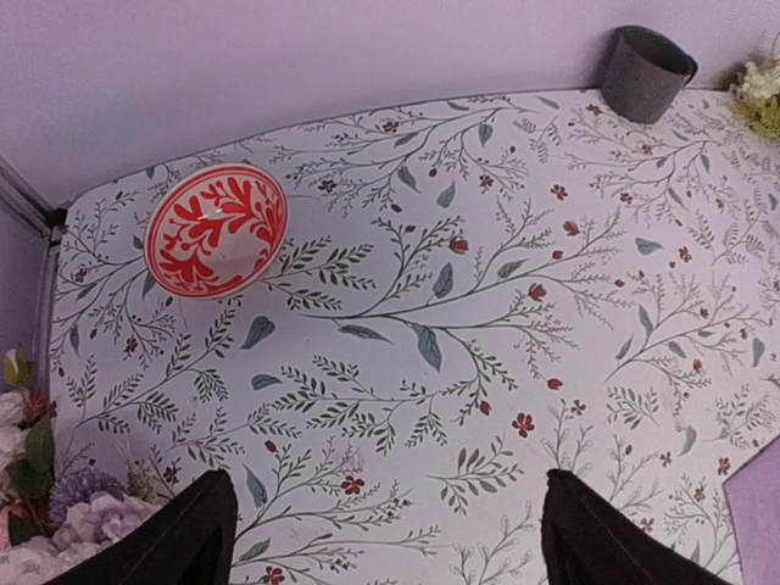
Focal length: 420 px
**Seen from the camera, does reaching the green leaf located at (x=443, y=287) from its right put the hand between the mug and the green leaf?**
Yes.

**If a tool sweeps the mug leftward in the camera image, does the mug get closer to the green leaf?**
Yes.

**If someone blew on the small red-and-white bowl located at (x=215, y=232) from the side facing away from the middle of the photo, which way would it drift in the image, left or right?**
Right.

